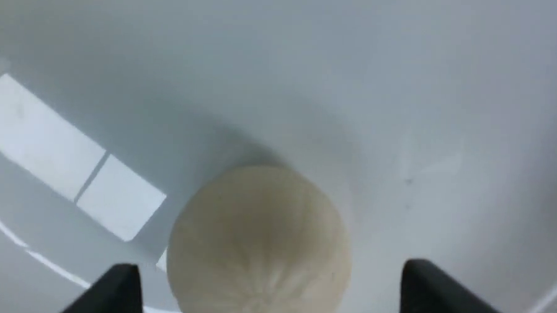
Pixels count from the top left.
The surface at (85, 88) has a depth from the camera of 0.167 meters.
The range from the camera to the surface at (88, 147) is 0.174 meters.
The camera sees the surface at (429, 207) at a depth of 0.163 meters.
The distance between the lens and the surface at (525, 61) is 0.146 meters.
The surface at (534, 243) lies at roughly 0.158 meters from the camera.
